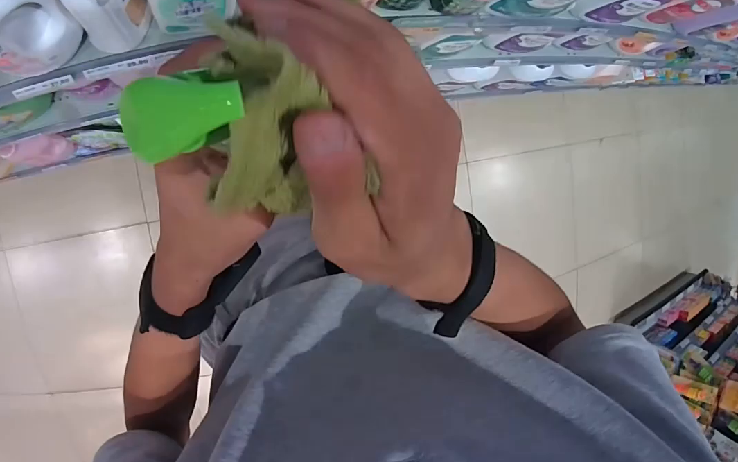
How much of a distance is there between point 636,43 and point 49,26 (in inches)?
56.62

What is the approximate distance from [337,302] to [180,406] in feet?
0.552

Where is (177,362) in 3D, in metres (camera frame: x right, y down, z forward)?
(-0.144, 0.104, 0.294)

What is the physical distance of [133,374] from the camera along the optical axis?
302mm

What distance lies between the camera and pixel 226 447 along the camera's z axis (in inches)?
9.51

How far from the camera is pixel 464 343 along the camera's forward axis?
1.016 feet

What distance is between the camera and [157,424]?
318 mm

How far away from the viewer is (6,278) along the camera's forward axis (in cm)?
116.3

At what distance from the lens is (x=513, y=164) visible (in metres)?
1.777

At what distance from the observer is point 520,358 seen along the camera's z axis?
11.08 inches

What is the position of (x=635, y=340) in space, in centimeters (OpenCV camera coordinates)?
(22.5, 9.3, 29.6)

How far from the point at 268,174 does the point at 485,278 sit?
0.534ft

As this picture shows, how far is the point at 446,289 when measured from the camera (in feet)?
0.740

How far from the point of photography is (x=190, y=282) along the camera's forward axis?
0.785ft

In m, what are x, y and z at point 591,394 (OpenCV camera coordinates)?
(0.151, 0.110, 0.242)
